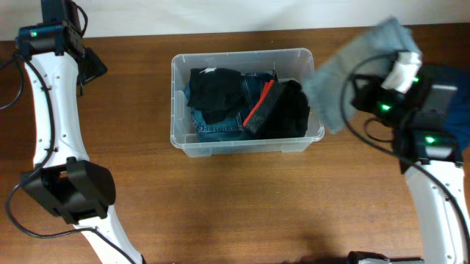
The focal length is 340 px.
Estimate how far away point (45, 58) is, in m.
0.510
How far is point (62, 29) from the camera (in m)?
0.525
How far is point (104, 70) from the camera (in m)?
0.742
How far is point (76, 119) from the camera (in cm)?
52.1
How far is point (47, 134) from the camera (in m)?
0.483
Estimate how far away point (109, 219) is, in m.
0.569
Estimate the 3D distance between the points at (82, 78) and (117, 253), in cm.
36.0
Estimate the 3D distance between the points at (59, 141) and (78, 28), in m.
0.250
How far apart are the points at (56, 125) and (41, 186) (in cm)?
8.9
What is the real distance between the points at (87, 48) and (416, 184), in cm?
69.2
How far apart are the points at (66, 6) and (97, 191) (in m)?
0.347
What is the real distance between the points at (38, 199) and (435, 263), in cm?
54.9
